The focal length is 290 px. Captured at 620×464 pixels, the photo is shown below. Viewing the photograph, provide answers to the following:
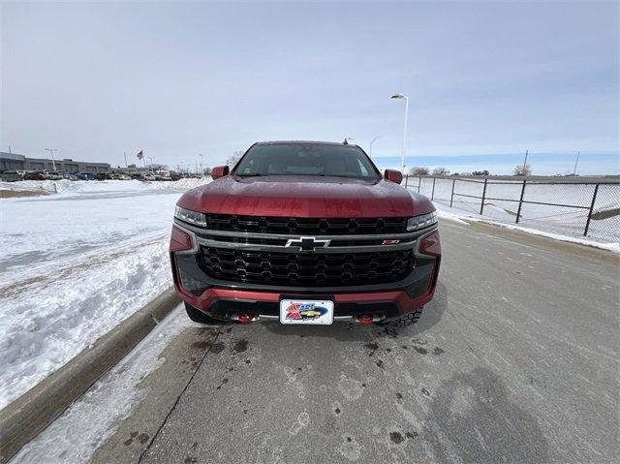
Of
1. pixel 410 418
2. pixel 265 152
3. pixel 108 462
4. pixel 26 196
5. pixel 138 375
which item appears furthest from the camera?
pixel 26 196

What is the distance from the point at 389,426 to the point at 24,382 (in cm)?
219

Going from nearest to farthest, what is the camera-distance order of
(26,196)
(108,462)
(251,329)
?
1. (108,462)
2. (251,329)
3. (26,196)

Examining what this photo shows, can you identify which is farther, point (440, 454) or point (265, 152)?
point (265, 152)

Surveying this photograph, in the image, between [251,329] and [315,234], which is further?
[251,329]

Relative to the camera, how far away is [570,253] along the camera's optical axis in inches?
223

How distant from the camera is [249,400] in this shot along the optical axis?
5.89 ft

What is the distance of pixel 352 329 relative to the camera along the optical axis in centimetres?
253

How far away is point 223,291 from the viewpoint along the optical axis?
6.13 ft

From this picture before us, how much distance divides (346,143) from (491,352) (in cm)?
289

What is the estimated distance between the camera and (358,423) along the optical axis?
64.8 inches

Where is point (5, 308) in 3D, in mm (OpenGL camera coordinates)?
(-2557, -642, -2420)

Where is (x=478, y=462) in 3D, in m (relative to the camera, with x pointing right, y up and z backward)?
(0.84, -1.15, -1.44)

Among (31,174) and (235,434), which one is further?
(31,174)

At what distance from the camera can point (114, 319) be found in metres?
2.48

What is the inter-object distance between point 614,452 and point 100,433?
108 inches

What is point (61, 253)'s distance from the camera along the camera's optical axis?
463cm

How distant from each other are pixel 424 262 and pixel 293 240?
0.95m

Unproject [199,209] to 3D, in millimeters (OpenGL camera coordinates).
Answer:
(-735, 148, -1909)

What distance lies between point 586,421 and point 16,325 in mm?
3827

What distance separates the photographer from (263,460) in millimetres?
1430

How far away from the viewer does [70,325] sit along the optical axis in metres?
2.30

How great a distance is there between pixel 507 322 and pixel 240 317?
8.37ft
